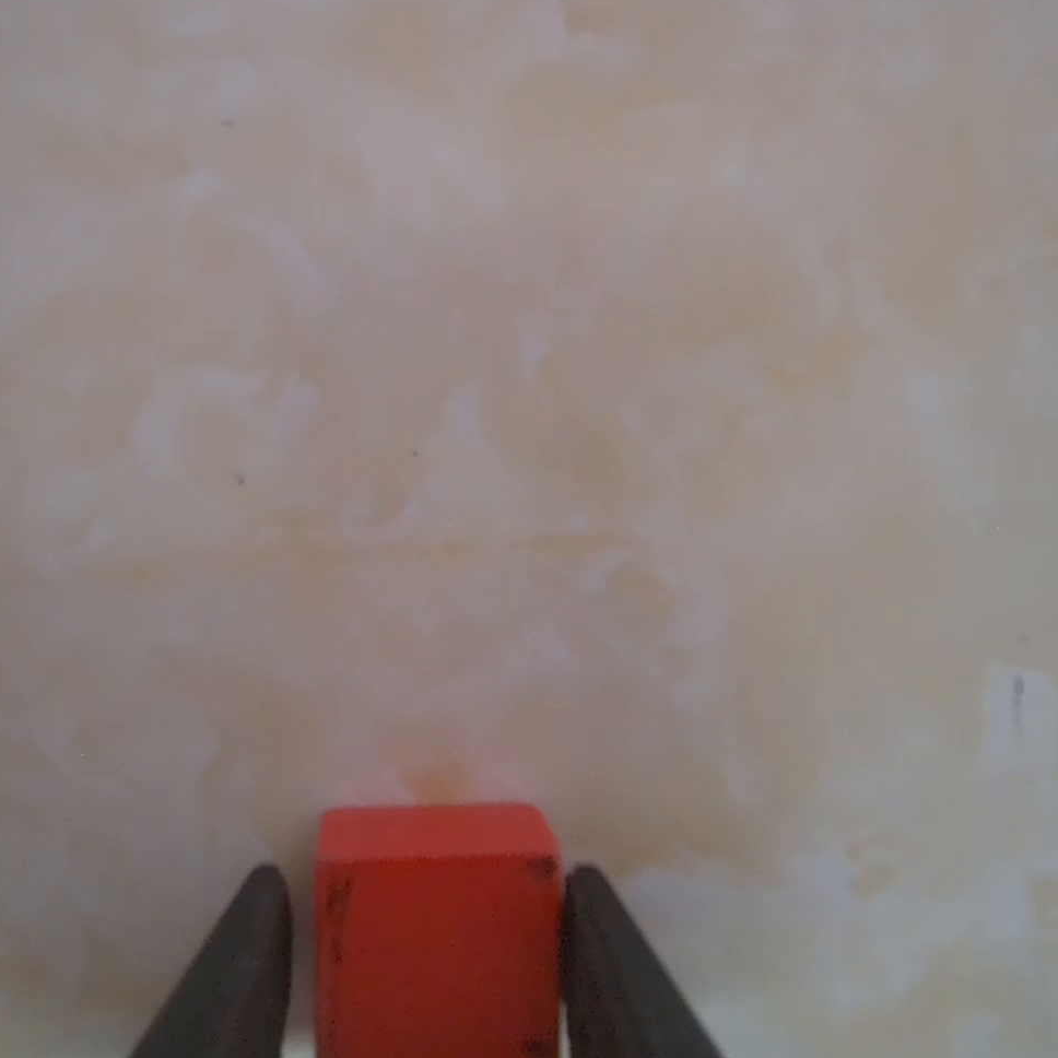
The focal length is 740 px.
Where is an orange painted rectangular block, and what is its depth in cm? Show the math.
Location: (437, 881)
Endpoints: (318, 976), (557, 976)
Size in the image = 557 − 318 = 239 px
Actual size ≈ 2.8 cm
Depth = focal length × actual size / size in the image = 740 × 2.8 / 239 = 8.7 cm
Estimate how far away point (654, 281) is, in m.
0.107
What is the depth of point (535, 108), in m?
0.106
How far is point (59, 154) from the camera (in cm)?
10.1
